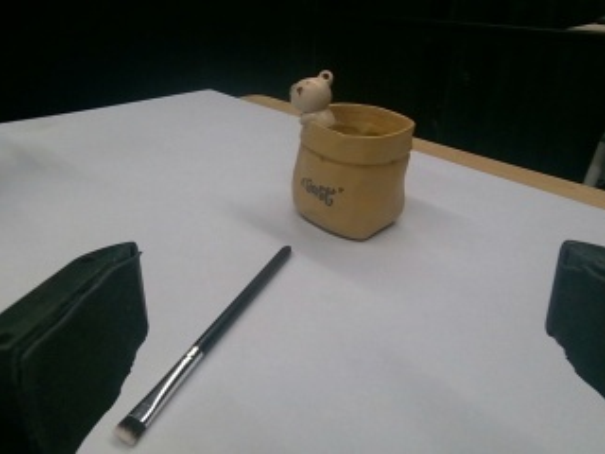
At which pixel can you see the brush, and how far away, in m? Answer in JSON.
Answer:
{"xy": [220, 328], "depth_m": 0.212}

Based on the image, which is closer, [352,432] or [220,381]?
[352,432]

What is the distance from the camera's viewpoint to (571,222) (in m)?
0.327

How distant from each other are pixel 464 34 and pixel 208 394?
46.12 inches

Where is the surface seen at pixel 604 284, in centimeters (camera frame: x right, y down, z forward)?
(5.4, 1.0, 7.2)

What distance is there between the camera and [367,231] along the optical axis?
28.7 centimetres

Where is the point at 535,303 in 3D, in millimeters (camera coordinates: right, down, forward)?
(138, 45, 240)

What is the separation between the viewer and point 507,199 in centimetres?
35.8

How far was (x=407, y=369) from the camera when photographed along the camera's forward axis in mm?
196

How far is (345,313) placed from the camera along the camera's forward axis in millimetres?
230

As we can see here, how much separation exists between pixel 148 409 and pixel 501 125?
2.123 meters

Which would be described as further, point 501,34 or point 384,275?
point 501,34

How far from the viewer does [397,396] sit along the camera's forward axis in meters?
0.183

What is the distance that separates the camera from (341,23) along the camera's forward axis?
4.463ft

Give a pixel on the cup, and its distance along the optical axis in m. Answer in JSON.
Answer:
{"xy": [348, 174], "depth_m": 0.268}

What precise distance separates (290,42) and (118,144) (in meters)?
1.228

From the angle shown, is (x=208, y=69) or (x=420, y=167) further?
(x=208, y=69)

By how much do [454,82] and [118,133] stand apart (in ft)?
4.331

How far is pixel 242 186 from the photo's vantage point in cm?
37.0
